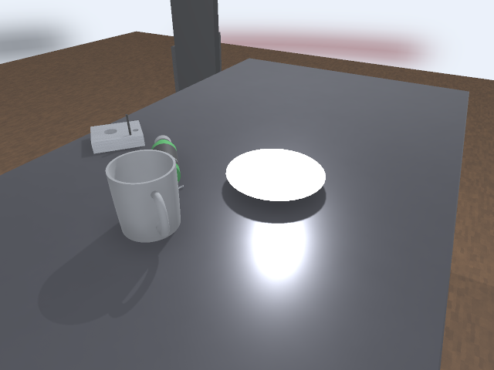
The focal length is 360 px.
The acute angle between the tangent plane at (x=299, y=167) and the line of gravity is 60 deg.
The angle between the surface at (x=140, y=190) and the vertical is 0 deg.
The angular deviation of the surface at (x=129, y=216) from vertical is 2 deg.
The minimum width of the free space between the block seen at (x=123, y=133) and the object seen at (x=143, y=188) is 20.0 centimeters.
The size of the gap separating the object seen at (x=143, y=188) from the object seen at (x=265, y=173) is 8.6 centimeters.
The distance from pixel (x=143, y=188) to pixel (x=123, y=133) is 31.0 centimeters.
